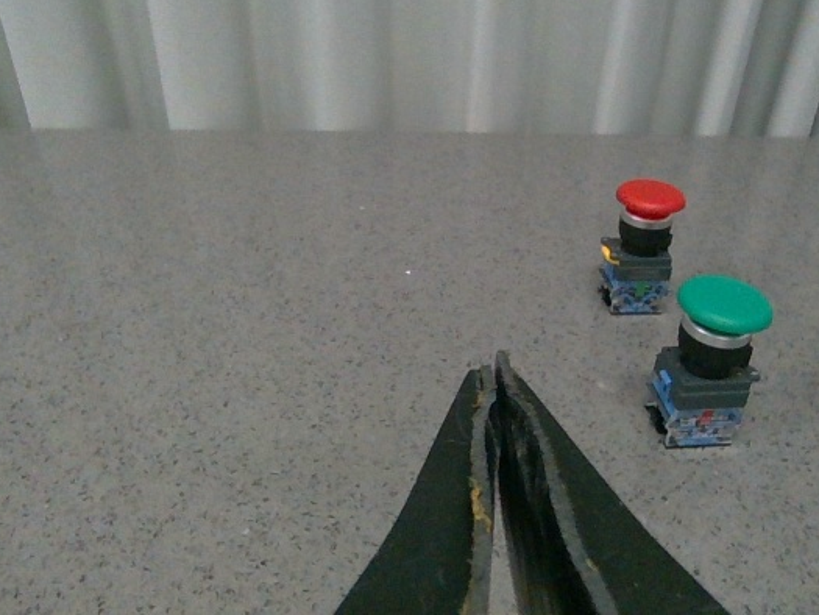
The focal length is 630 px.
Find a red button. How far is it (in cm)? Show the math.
Position in the image: (651, 200)
Endpoints: (618, 199), (685, 199)
Size in the image = 685 - 618 = 67 px
Real size ≈ 3.7 cm
Distance = focal length × real size / size in the image = 630 × 3.7 / 67 = 34.8 cm
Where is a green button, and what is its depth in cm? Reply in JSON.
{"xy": [721, 303], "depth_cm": 26.0}
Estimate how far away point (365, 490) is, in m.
0.264
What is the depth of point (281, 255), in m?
0.439
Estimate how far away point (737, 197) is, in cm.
52.9
